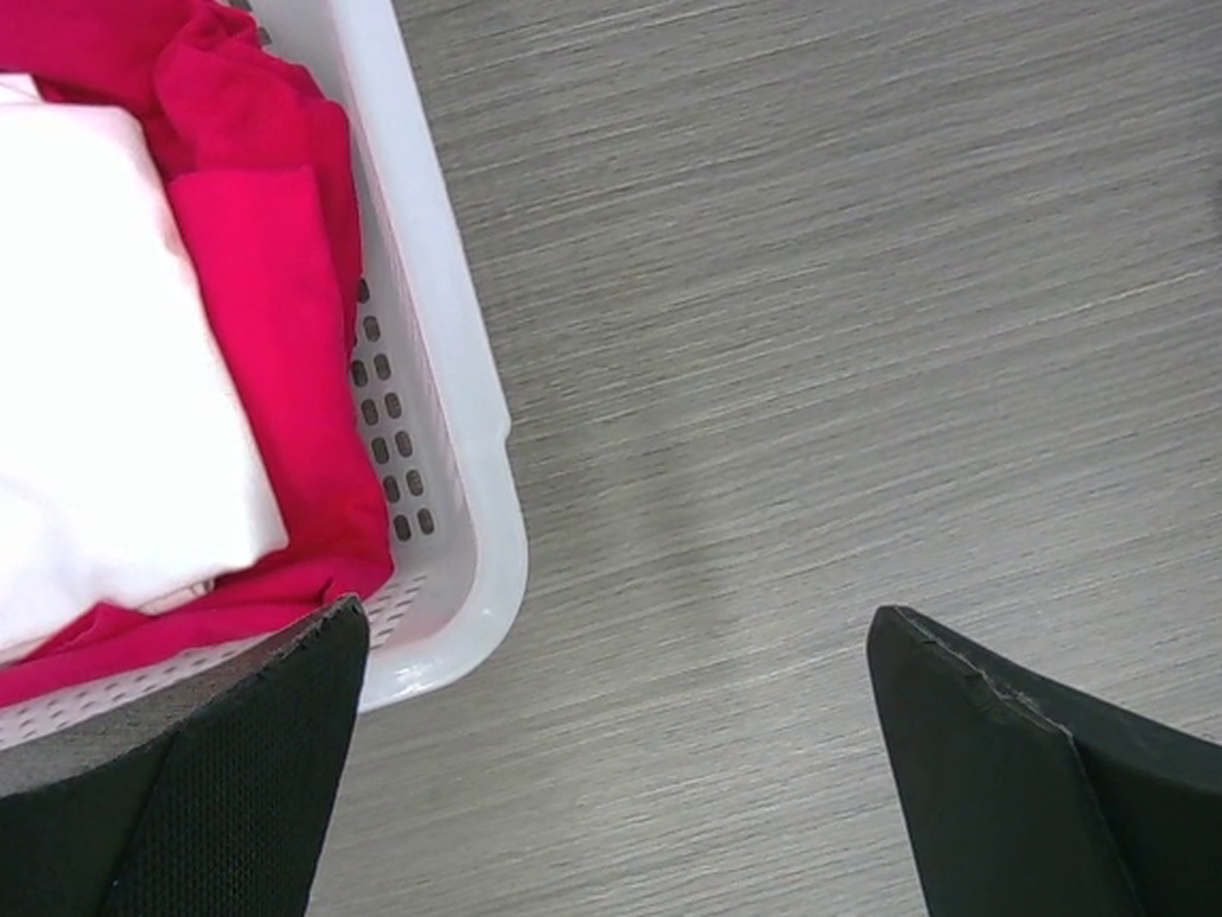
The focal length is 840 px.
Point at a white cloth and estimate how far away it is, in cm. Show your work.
Pixel: (114, 479)
Edges: (122, 112), (122, 605)
Apparent size = 605 - 112 = 493 px
Real size ~ 16.6 cm
Depth = focal length * real size / apparent size = 840 * 16.6 / 493 = 28.3 cm
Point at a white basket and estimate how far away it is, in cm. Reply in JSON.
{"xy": [468, 544], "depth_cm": 23.7}
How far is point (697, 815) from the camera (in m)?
0.33
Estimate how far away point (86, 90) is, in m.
0.28
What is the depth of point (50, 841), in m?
0.07
